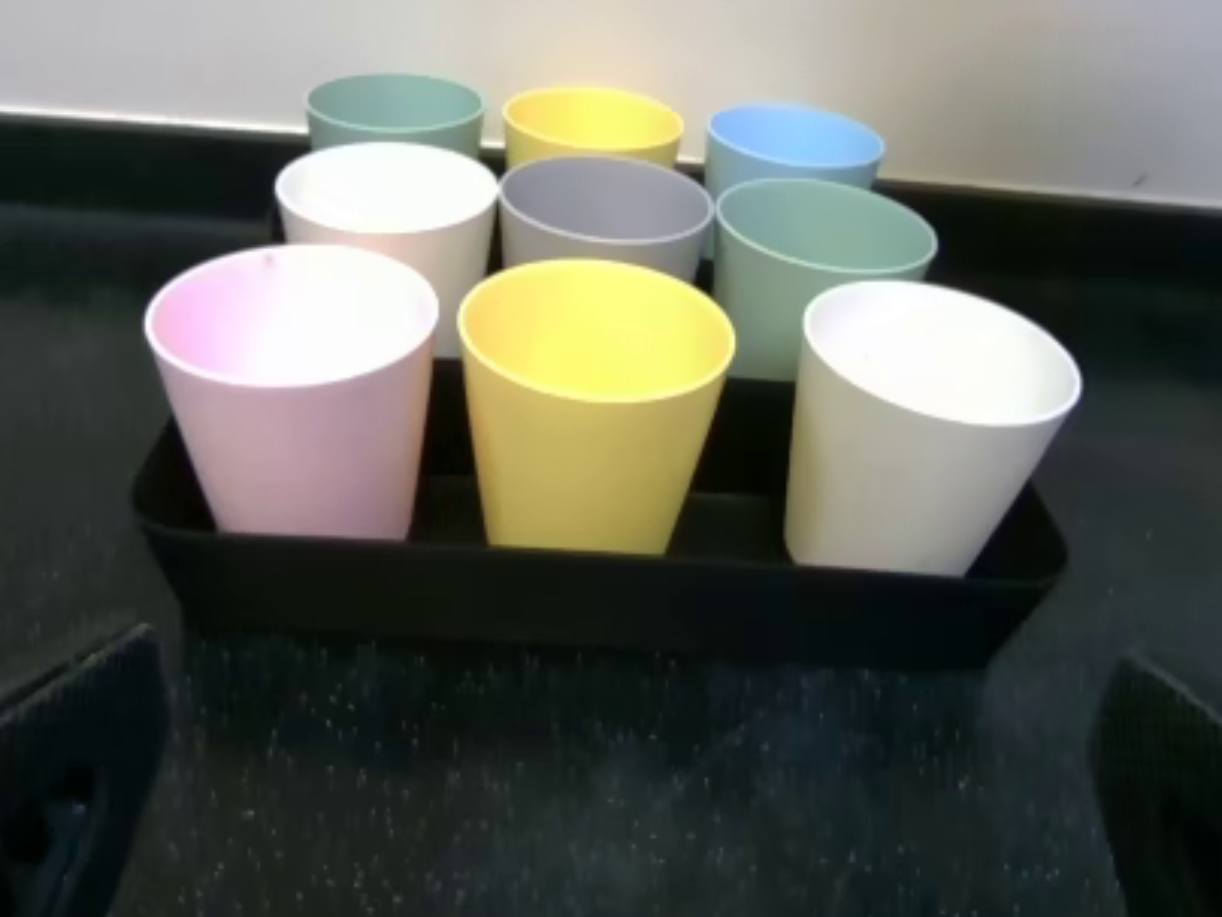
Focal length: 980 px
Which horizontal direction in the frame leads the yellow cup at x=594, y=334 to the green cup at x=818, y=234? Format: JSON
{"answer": "right"}
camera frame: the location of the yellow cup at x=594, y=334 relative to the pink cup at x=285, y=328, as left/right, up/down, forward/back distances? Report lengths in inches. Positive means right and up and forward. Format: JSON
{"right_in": 3.8, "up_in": 0.0, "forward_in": 0.9}
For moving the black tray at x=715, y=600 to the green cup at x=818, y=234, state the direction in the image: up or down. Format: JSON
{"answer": "up"}
